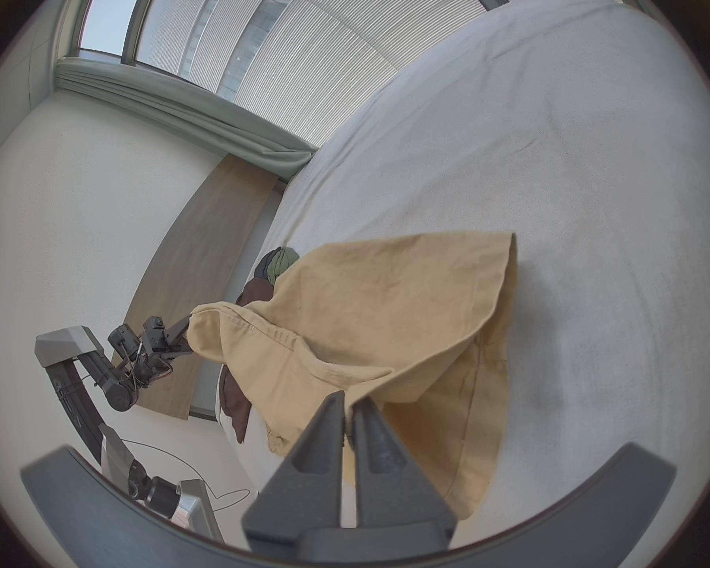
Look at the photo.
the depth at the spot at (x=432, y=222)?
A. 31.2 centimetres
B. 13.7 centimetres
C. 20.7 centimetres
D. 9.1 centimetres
C
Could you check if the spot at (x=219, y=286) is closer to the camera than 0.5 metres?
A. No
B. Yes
A
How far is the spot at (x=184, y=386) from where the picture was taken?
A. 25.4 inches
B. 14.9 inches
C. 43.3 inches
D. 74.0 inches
A
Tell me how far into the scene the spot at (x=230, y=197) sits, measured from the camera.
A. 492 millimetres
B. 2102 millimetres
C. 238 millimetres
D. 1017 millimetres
D
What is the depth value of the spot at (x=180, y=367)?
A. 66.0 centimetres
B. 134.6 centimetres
A
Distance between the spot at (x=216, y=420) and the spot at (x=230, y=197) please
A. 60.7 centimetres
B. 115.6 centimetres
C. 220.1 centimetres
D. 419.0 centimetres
B
